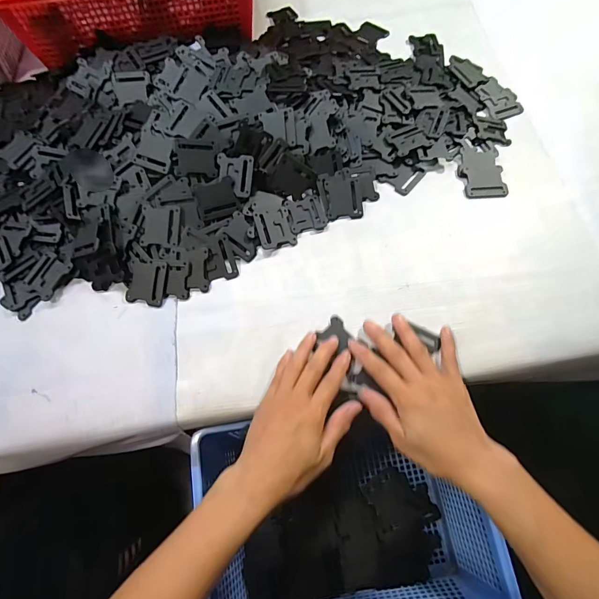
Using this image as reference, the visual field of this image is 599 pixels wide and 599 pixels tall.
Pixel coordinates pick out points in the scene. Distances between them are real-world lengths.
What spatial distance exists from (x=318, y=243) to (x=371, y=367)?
0.530 ft

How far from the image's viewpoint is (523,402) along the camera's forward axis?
2.677 ft

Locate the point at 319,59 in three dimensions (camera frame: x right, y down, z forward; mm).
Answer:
(30, -361, 550)

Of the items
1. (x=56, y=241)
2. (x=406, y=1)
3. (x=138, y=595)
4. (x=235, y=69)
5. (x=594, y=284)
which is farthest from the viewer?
(x=406, y=1)

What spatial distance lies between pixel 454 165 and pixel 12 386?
571 mm

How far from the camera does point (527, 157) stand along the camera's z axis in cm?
47.7

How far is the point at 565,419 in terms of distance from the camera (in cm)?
77.5

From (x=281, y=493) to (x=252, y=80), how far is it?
0.470m

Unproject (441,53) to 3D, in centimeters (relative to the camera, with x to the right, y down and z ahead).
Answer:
(22.1, -38.3, 57.0)

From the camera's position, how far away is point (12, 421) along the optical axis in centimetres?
35.9

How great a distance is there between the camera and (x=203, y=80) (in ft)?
1.543

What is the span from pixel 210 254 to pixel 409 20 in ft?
1.772

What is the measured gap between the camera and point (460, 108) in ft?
1.655

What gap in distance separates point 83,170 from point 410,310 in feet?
1.386

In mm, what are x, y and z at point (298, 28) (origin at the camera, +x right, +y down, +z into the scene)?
(-2, -454, 611)

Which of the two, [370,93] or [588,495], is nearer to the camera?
[370,93]

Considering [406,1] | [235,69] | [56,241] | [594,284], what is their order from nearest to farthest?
1. [594,284]
2. [56,241]
3. [235,69]
4. [406,1]

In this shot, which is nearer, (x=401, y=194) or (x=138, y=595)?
(x=138, y=595)

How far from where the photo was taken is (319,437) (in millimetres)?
310

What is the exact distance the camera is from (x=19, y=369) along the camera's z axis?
1.251 feet

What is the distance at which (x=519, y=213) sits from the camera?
44.1 cm

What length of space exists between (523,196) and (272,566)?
21.34 inches

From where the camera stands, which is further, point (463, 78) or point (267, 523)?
point (463, 78)
